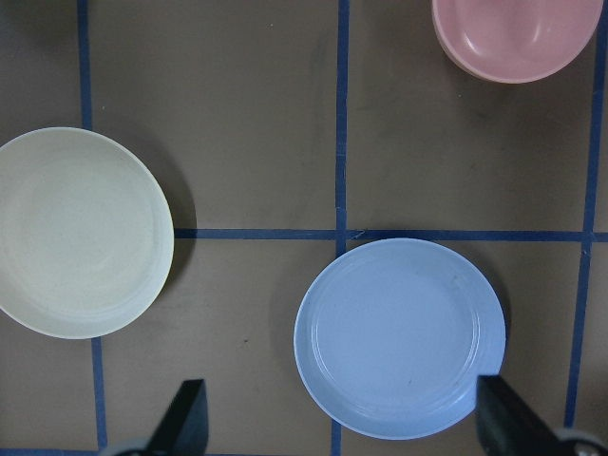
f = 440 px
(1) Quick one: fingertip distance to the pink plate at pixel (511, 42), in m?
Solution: 0.369
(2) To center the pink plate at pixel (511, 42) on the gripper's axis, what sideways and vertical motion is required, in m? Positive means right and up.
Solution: (0.172, 0.197)
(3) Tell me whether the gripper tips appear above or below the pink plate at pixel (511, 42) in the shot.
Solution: below
